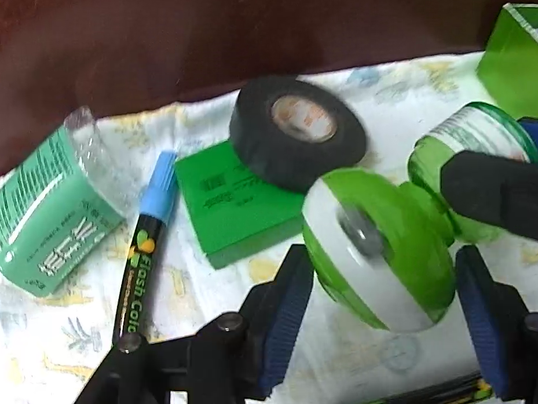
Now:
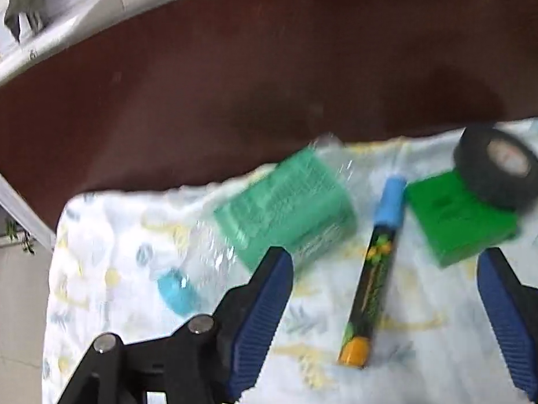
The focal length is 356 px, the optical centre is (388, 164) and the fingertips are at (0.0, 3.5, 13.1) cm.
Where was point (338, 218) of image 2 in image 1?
[86, 213]
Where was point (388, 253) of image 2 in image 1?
[152, 252]
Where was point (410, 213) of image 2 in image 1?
[181, 198]
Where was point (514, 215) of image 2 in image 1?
[303, 195]
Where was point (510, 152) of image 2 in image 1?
[313, 112]
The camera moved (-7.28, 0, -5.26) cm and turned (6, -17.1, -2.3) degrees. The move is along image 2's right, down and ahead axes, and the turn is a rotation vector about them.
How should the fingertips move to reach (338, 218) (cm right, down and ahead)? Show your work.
In image 1: (86, 213)
Lens distortion: too large to triangulate
Depth ≈ 20.5 cm
Right of the camera ≈ -3.0 cm
Down from the camera ≈ 3.2 cm
Offset = (right, down, depth) − fingertips = (-3.0, 3.2, 20.5) − (0.0, 3.5, 13.1) = (-3.0, -0.3, 7.4) cm
Between the fingers? no
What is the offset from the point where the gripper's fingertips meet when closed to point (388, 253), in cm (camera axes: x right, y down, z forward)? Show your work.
In image 1: (152, 252)
Lens distortion: too large to triangulate
Depth ≈ 21.8 cm
Right of the camera = (x − centre x) × depth ÷ focal length = (388 − 388) × 21.8 ÷ 356 = 0.0 cm
Down from the camera = (y − centre y) × depth ÷ focal length = (253 − 164) × 21.8 ÷ 356 = 5.5 cm
Offset = (right, down, depth) − fingertips = (0.0, 5.5, 21.8) − (0.0, 3.5, 13.1) = (0.0, 2.0, 8.7) cm
Between the fingers? no
